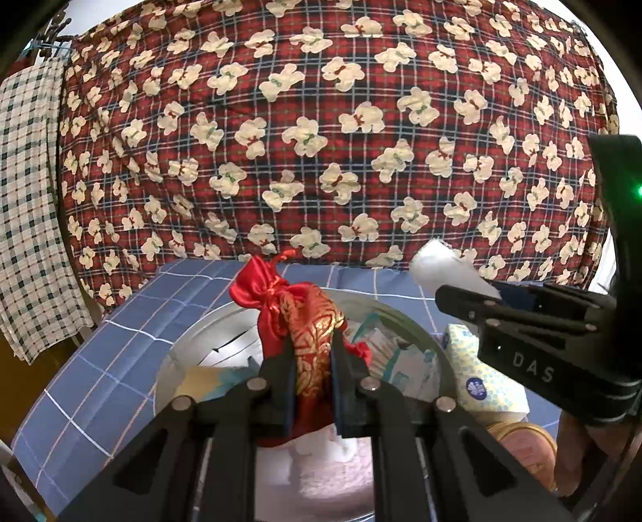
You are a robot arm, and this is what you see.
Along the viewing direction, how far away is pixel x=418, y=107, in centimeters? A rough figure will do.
32 centimeters
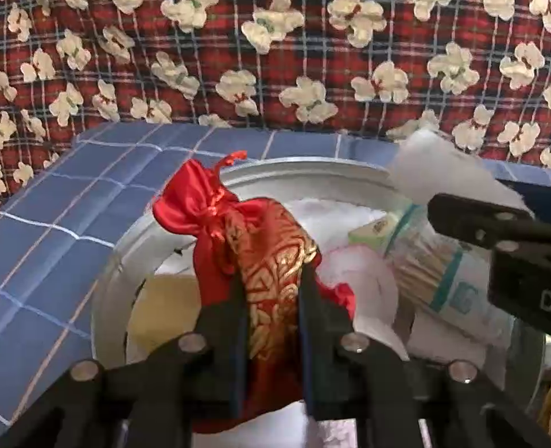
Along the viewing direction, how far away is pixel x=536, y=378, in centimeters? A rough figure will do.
13 centimeters
